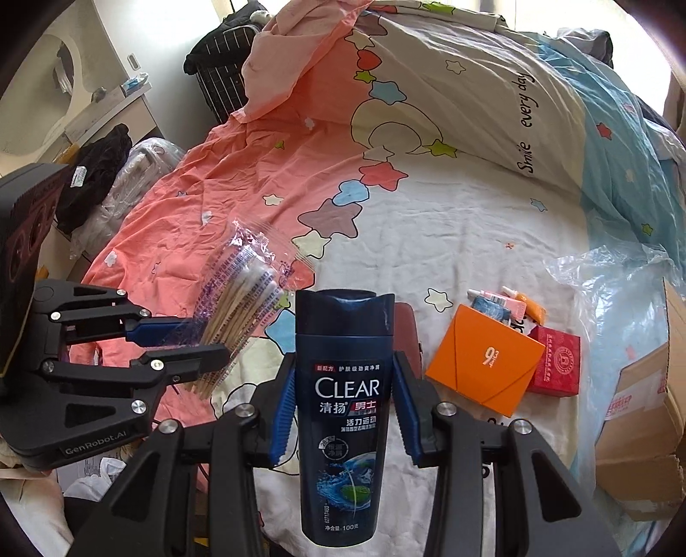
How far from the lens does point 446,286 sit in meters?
0.297

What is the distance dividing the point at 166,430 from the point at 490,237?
1.268ft

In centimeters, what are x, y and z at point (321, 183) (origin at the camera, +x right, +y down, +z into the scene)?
(-3.6, -18.1, 40.5)

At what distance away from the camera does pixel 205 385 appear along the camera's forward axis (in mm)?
148

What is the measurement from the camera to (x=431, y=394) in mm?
88

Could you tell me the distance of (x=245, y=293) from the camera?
0.456 feet

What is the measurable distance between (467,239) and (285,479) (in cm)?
36.5

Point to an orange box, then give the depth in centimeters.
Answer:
[485,360], 21.1 centimeters

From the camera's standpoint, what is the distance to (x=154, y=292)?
1.158ft

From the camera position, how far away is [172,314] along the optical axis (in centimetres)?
32.3

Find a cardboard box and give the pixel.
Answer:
(643, 411)

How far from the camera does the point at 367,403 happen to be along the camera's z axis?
0.325ft

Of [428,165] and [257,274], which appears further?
[428,165]

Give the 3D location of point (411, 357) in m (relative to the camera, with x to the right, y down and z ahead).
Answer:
(0.067, 0.063, 0.249)

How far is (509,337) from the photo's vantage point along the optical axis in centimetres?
20.8

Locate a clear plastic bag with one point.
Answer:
(609, 291)

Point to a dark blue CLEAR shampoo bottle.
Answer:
(345, 411)

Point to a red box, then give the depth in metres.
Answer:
(555, 366), 0.201 metres

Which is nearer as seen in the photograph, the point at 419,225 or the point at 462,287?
the point at 462,287

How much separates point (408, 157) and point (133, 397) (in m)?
0.499

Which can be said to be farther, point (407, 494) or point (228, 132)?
point (228, 132)

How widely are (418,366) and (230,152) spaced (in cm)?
58.8
